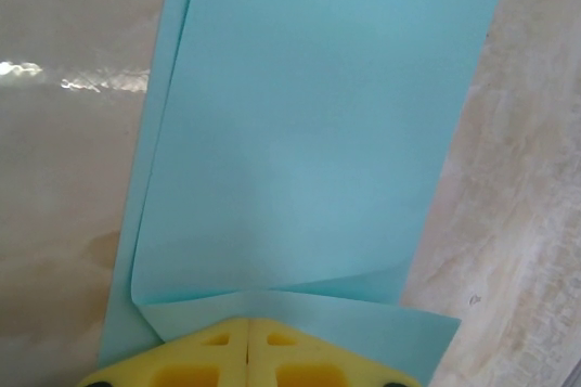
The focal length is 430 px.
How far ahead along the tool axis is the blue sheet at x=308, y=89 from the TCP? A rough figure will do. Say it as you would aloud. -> eighteen millimetres
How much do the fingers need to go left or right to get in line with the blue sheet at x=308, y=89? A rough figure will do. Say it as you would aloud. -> right: twelve millimetres
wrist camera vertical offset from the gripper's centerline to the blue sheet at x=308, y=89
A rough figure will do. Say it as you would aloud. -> up: fifty-one millimetres
